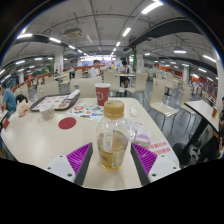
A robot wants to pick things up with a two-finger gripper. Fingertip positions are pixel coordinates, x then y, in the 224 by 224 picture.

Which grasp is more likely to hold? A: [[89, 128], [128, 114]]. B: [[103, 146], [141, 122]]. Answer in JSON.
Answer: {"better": "A", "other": "misses"}

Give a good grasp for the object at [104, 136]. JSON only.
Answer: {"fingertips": [[100, 112], [131, 136]]}

